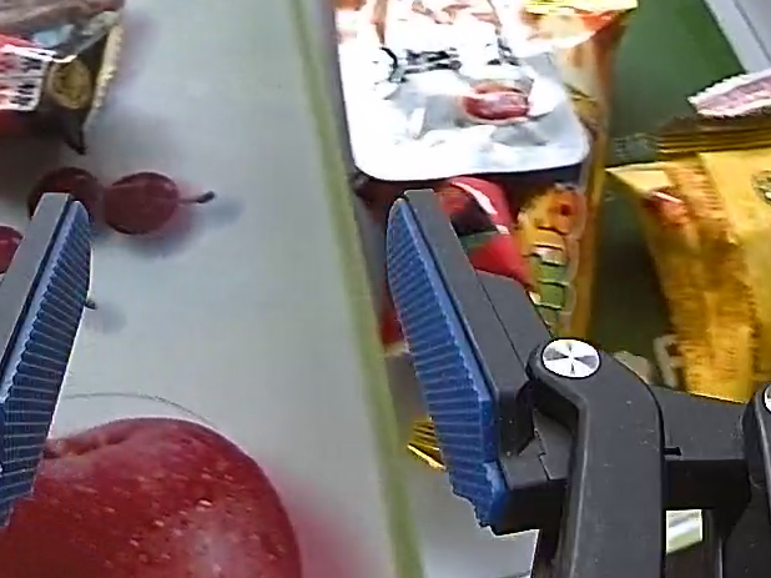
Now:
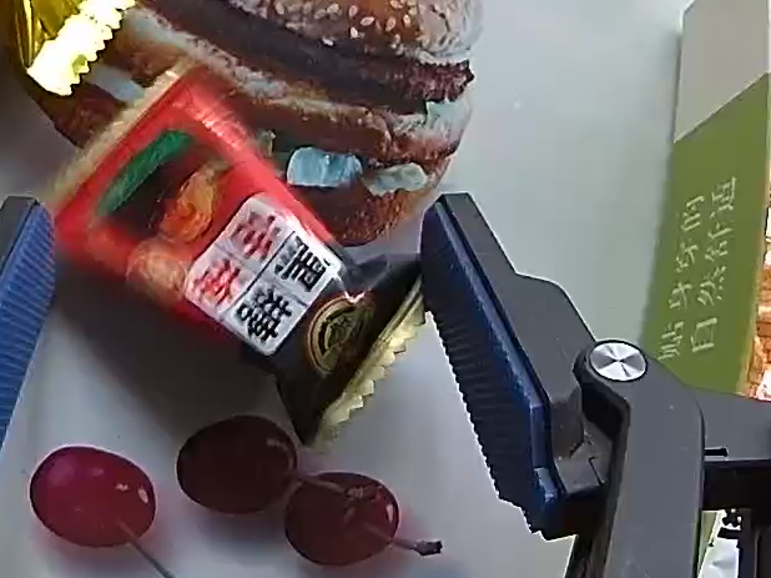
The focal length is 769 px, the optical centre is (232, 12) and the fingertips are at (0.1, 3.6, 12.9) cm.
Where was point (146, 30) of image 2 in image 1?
out of view
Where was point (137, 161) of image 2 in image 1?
out of view
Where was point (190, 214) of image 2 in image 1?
out of view
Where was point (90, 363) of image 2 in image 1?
out of view
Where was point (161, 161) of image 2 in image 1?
out of view
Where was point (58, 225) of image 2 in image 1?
out of view
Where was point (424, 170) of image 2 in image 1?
[112, 12]
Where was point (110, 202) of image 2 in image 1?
out of view
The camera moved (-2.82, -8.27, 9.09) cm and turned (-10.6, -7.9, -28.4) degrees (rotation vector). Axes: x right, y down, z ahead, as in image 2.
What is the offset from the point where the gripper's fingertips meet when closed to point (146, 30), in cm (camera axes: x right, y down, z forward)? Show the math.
Same point in image 1: out of view, so can't triangulate
Estimated depth ≈ 15.4 cm
Right of the camera = (x - centre x) × depth / focal length = (146 - 232) × 15.4 / 769 = -1.7 cm
Down from the camera = (y - centre y) × depth / focal length = (30 - 12) × 15.4 / 769 = 0.4 cm
Offset = (right, down, depth) - fingertips = (-1.7, 0.4, 15.4) - (0.1, 3.6, 12.9) = (-1.8, -3.2, 2.5) cm
Would closing now pinch that exact spot? no
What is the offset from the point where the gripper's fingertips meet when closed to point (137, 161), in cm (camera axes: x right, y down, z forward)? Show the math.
Same point in image 1: out of view, so can't triangulate
Estimated depth ≈ 12.9 cm
Right of the camera = (x - centre x) × depth / focal length = (137 - 232) × 12.9 / 769 = -1.6 cm
Down from the camera = (y - centre y) × depth / focal length = (161 - 12) × 12.9 / 769 = 2.5 cm
Offset = (right, down, depth) - fingertips = (-1.6, 2.5, 12.9) - (0.1, 3.6, 12.9) = (-1.7, -1.1, 0.0) cm
Would closing now pinch that exact spot? maybe
